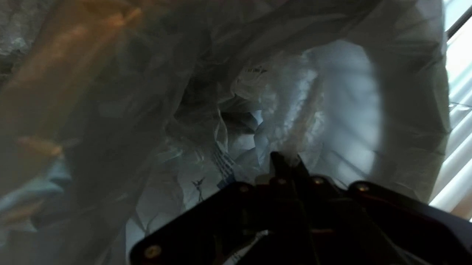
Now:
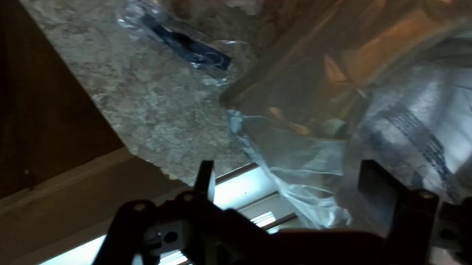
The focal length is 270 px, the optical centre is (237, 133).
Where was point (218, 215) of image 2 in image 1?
on the gripper
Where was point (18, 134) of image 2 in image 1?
out of view
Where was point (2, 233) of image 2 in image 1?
out of view
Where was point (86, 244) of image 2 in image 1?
out of view
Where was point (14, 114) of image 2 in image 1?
out of view
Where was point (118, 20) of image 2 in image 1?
out of view
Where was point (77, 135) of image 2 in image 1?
out of view
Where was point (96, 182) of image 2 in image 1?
out of view
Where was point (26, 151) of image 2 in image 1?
out of view
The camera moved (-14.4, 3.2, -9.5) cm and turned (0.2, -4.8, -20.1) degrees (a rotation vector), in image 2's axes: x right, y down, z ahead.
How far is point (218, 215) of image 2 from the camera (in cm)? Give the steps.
In image 1: it moves with the camera, so can't triangulate
Depth ≈ 9.5 cm
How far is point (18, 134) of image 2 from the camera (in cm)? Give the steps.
In image 1: out of view, so can't triangulate
Depth ≈ 96.3 cm
